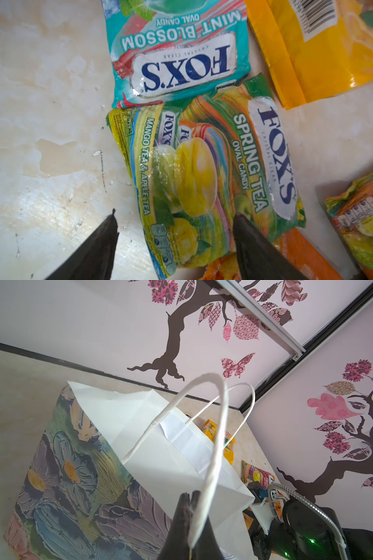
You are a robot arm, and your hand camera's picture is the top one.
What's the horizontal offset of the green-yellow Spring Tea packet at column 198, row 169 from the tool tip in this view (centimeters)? right by 1.9
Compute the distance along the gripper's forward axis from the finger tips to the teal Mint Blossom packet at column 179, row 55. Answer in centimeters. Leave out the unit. 7.5
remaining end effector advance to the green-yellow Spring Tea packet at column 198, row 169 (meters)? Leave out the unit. 0.029
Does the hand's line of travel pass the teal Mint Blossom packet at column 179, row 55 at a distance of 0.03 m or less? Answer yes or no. no
